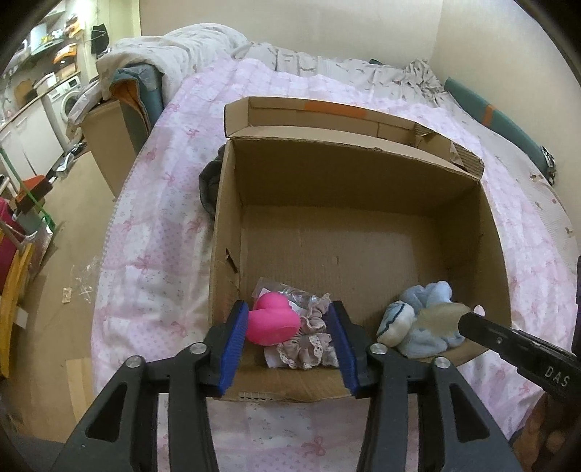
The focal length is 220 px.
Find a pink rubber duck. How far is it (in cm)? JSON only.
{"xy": [272, 322], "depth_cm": 16.0}
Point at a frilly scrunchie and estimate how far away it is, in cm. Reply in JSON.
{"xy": [309, 339], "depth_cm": 17.2}
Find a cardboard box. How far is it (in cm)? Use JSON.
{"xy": [363, 203], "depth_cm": 24.9}
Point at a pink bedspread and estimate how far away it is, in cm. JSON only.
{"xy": [156, 232], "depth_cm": 24.0}
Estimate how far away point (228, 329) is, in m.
0.09
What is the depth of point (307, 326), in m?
0.18
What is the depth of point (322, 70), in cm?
69.3
